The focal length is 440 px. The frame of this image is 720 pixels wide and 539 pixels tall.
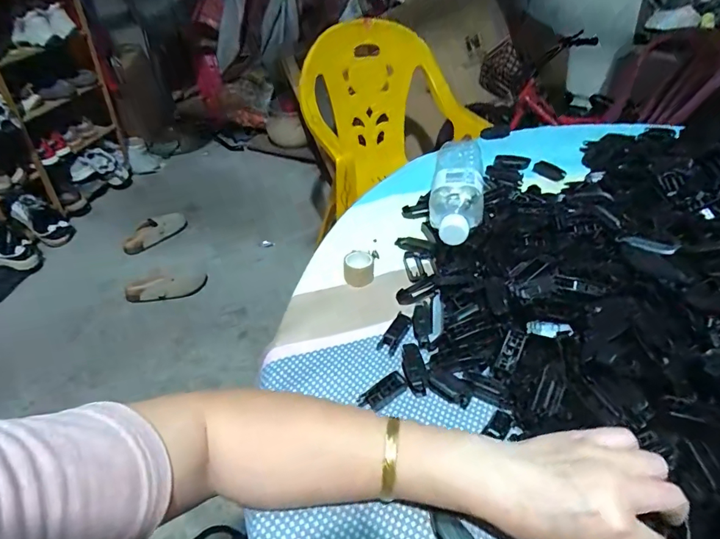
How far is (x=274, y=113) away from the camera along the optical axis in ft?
8.215

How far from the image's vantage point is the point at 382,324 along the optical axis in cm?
45.4

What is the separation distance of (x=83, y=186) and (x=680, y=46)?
252.9cm

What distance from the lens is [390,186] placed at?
0.660 metres

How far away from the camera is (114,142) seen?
7.847ft

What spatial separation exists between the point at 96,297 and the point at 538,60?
7.146ft

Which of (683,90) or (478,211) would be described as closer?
(478,211)

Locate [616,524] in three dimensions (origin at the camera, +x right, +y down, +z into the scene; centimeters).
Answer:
(14.4, 14.3, 24.9)

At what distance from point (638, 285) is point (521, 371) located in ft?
0.402

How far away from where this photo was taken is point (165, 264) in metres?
1.713

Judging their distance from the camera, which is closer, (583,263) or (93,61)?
(583,263)

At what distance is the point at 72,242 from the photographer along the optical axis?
1928 mm

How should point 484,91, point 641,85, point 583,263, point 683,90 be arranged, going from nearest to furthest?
point 583,263 → point 683,90 → point 641,85 → point 484,91

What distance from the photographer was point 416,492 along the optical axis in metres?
0.290

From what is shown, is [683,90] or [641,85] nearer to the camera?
[683,90]

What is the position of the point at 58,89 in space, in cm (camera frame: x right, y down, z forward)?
(-134.1, -79.9, 197.5)

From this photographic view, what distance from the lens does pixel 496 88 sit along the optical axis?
7.036 ft

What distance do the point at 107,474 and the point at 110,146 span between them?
2593mm

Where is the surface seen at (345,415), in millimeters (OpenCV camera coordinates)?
(-11, 105, 320)

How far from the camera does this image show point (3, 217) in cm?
175.4

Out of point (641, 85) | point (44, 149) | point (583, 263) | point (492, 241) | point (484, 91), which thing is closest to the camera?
point (583, 263)

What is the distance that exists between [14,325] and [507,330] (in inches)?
73.77

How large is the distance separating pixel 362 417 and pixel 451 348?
0.421 ft
